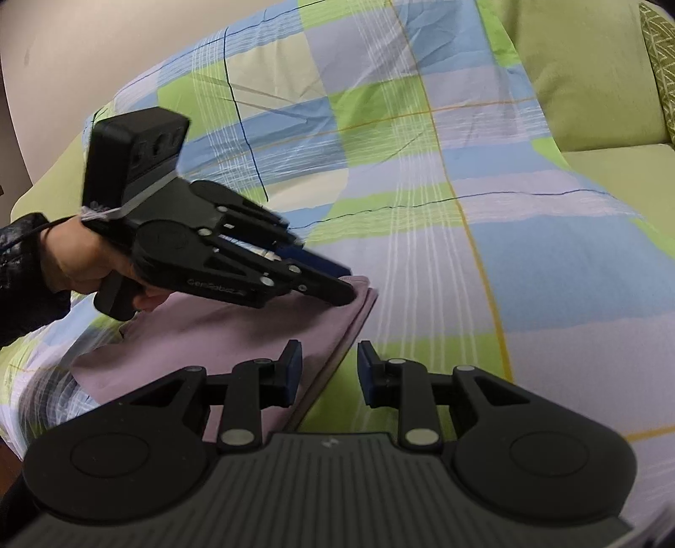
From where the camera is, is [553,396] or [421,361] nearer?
[553,396]

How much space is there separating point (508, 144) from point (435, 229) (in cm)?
30.5

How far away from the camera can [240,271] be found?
179 mm

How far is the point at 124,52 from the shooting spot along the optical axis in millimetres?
731

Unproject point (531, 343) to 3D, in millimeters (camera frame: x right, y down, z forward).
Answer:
(104, 35, 137)

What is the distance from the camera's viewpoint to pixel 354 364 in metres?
0.173

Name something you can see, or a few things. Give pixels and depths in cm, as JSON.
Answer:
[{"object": "folded pink cloth", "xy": [220, 337], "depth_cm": 21.7}, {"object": "checked bedsheet", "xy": [422, 219], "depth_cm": 30.2}]

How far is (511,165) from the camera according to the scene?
37.1 centimetres

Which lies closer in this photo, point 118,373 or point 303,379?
point 303,379

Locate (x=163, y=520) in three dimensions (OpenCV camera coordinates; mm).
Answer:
(-25, 37, 31)

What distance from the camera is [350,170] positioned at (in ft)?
1.805

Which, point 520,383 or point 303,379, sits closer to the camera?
point 520,383

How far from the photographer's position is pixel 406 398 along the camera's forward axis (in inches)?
2.99

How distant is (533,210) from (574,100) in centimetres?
42.1

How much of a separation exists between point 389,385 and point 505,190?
12.06 inches

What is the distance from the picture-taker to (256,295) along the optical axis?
18.0 cm

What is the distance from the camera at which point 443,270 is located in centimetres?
22.3

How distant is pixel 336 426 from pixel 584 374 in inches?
4.85
